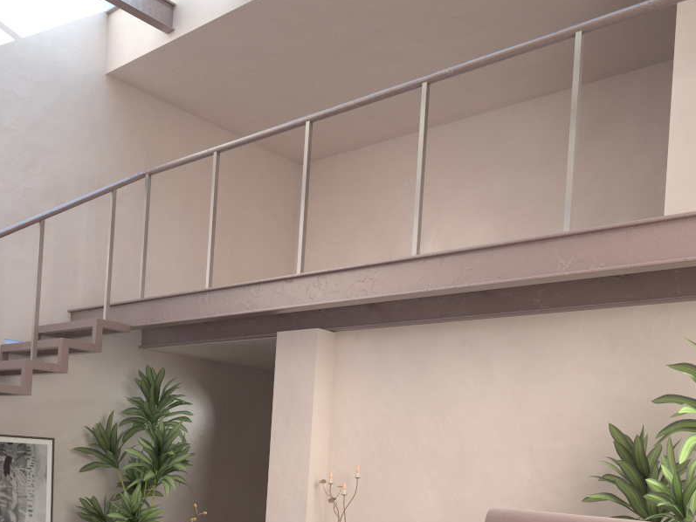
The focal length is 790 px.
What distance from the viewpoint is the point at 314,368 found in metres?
5.39

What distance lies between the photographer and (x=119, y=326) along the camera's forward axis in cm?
589

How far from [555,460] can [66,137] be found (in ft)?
15.7

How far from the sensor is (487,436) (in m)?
4.60

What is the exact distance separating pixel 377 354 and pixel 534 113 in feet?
9.57

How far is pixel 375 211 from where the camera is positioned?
8092 millimetres

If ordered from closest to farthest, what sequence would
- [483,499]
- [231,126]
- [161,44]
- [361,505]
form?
[483,499]
[361,505]
[161,44]
[231,126]

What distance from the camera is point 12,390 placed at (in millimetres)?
5194

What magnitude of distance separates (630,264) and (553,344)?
3.34 ft

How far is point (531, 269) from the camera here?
3.89m

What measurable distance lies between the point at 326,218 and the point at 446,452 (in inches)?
164

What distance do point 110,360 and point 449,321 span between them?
3.28 m

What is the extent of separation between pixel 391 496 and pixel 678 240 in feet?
7.95

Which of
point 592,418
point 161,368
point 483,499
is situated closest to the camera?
point 592,418

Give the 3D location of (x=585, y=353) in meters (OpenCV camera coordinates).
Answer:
(1.30, 0.50, 4.34)

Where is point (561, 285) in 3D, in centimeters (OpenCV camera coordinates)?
(119, 14, 453)

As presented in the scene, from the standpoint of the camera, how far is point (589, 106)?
6827mm

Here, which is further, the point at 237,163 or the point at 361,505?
the point at 237,163

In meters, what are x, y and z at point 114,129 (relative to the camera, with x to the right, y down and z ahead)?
(-1.99, -1.07, 7.25)

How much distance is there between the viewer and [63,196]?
6763mm

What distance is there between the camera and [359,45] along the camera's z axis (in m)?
6.57

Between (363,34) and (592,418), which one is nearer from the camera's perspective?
(592,418)

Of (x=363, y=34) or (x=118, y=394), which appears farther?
(x=118, y=394)
